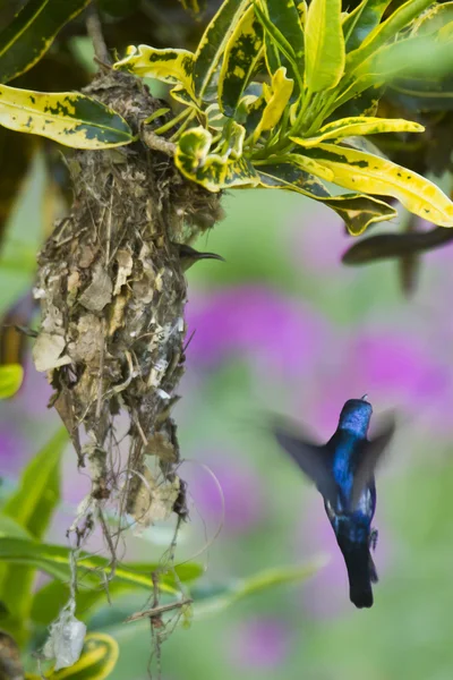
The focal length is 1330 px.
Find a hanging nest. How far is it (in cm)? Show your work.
Pixel: (122, 309)
Endpoints: (122, 75), (122, 513)
Size in pixels = 513 - 75 = 438 px
Actual size ≈ 19.3 cm
Depth = focal length · actual size / size in pixels = 1330 · 19.3 / 438 = 58.6 cm
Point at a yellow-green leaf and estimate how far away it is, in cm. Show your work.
Pixel: (318, 192)
Endpoints: (257, 168), (391, 219)
Size in pixels = √((391 - 257)² + (219 - 168)²) = 143 px
Actual size ≈ 6.1 cm
Depth = focal length · actual size / size in pixels = 1330 · 6.1 / 143 = 56.7 cm
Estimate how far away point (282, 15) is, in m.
0.537
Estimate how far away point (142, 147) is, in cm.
58.2
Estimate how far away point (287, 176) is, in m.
0.567
